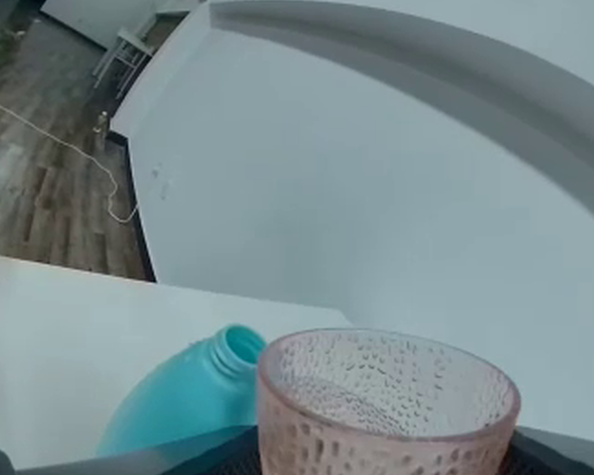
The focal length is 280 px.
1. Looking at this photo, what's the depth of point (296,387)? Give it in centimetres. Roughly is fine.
9 cm.
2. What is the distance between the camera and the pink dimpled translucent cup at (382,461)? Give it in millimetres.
41 mm.
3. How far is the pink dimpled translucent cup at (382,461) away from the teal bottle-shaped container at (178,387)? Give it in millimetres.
100 mm.
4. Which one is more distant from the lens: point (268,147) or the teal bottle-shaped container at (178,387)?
Point (268,147).
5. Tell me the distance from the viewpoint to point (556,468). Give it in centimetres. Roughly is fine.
3 cm.
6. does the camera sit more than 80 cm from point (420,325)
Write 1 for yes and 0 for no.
0
